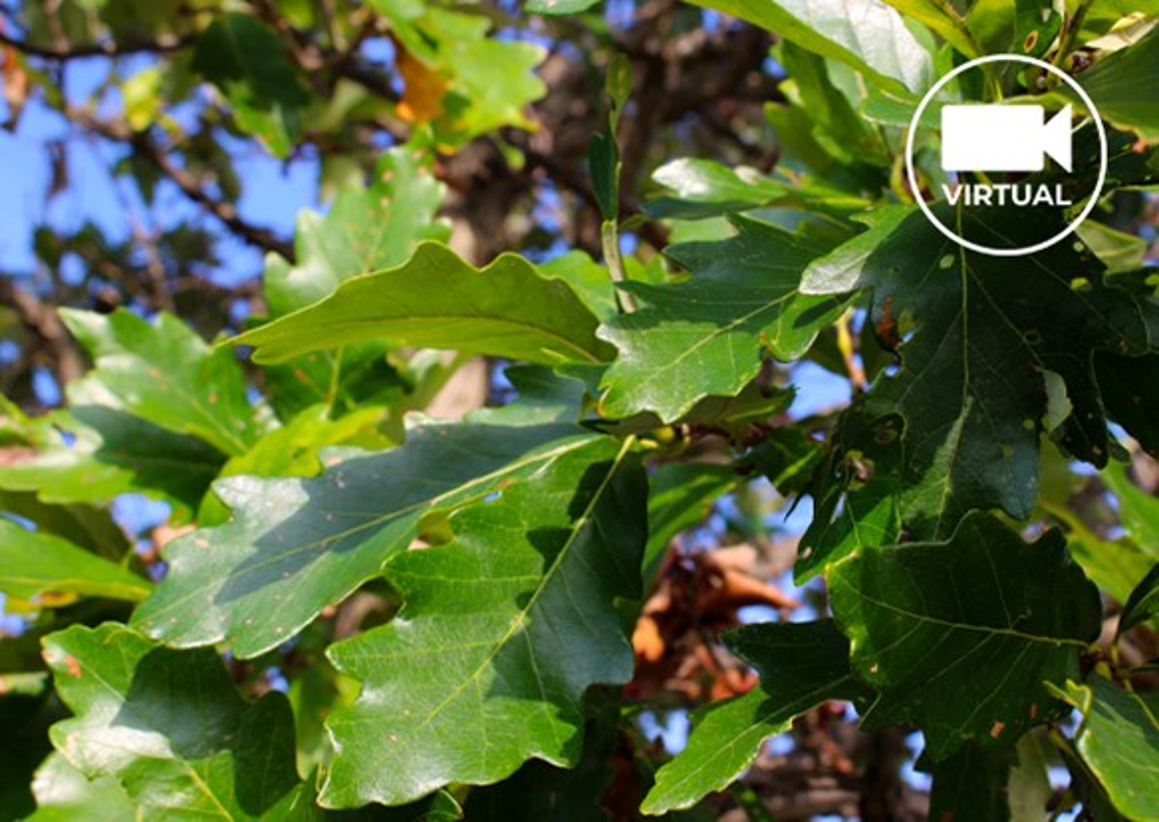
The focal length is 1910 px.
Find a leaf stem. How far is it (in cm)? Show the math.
Pixel: (616, 263)
Edges: (606, 221), (628, 312)
Apparent size = √((628 - 606)² + (312 - 221)²) = 94 px
Real size ≈ 2.6 cm
Depth = focal length · real size / apparent size = 1910 · 2.6 / 94 = 52.8 cm
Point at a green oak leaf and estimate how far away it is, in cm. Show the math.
Pixel: (328, 531)
Edges: (137, 626), (574, 427)
Apparent size = √((574 - 137)² + (626 - 427)²) = 480 px
Real size ≈ 13.6 cm
Depth = focal length · real size / apparent size = 1910 · 13.6 / 480 = 54.1 cm
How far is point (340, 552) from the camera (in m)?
0.533
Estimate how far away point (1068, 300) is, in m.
0.475
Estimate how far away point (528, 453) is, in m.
0.565
